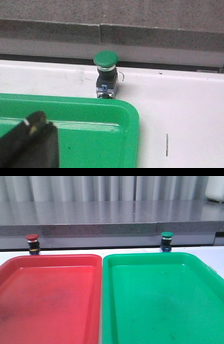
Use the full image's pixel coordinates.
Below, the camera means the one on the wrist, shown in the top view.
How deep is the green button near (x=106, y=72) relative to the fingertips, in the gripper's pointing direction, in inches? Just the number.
13.4
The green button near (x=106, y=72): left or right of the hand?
left
